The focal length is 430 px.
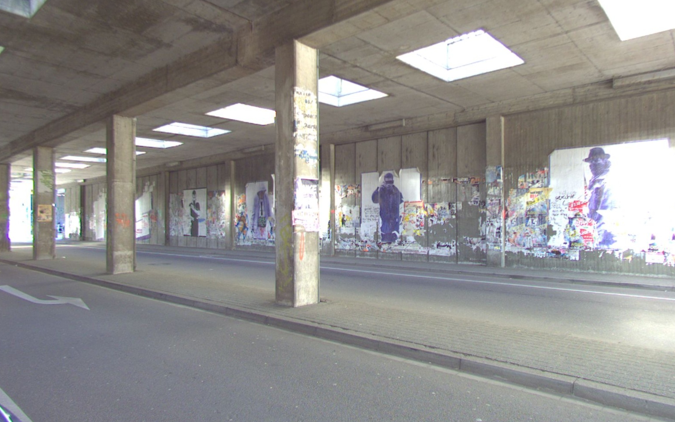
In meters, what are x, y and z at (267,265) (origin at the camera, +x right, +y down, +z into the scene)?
(-2.51, 1.90, 15.59)

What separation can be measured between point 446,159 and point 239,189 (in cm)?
1182

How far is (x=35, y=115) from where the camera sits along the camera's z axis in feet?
46.1

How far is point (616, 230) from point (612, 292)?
2.96m

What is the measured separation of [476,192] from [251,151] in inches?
454

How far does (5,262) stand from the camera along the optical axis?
16640 millimetres

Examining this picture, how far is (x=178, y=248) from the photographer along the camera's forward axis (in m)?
26.3

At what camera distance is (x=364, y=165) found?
16580 millimetres

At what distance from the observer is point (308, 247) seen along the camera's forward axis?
22.3 ft

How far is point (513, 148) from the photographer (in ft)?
41.5

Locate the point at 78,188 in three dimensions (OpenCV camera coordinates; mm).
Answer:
(-22014, -1870, 37663)

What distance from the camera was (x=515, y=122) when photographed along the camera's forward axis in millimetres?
12598

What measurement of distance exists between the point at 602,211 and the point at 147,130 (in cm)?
1525

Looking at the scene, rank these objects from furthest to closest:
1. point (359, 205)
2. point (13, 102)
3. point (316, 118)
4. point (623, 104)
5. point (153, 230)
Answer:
point (153, 230) → point (359, 205) → point (13, 102) → point (623, 104) → point (316, 118)

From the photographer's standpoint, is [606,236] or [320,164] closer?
[320,164]

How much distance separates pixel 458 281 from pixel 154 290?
687cm

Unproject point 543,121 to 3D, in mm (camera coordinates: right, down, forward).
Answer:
(5874, -2487, 12060)

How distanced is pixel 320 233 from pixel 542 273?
7.32 m

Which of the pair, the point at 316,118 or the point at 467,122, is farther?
the point at 467,122

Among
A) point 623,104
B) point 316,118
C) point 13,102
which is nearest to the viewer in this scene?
point 316,118

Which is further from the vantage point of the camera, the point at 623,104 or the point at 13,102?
the point at 13,102

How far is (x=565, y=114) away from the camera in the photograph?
11646 mm

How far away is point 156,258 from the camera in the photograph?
1944 cm
